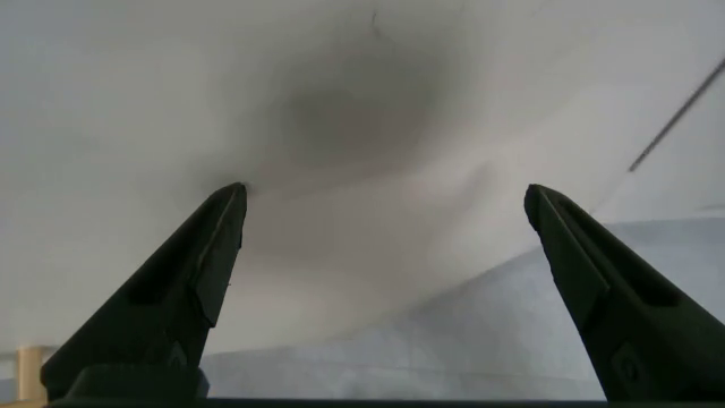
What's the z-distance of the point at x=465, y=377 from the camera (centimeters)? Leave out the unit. 65.5
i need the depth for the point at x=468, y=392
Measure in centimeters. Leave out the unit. 65.3
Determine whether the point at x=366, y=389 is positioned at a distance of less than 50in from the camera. Yes
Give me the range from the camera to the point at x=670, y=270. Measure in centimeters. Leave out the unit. 59.5
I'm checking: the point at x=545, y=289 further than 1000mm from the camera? No
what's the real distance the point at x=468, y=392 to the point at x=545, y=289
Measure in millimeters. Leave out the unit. 227
